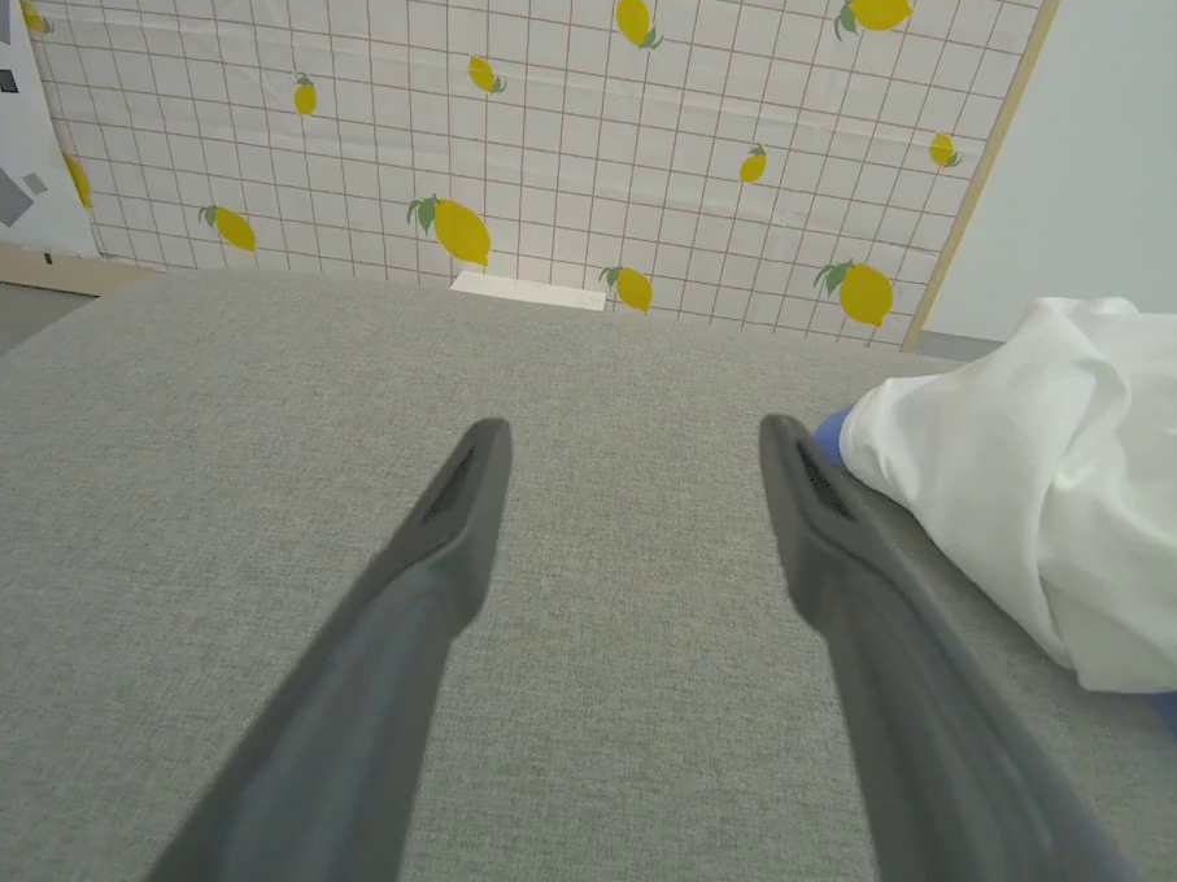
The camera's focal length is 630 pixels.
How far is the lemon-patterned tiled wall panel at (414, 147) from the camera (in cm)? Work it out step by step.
Real size: about 125.8 cm
Opposite edges: (64, 147), (993, 147)
Size in the image = 993 - 64 = 929 px
Distance = focal length * real size / size in the image = 630 * 125.8 / 929 = 85.3 cm
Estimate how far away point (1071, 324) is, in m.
0.238
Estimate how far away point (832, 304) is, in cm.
91.7
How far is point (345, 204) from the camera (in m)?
0.888
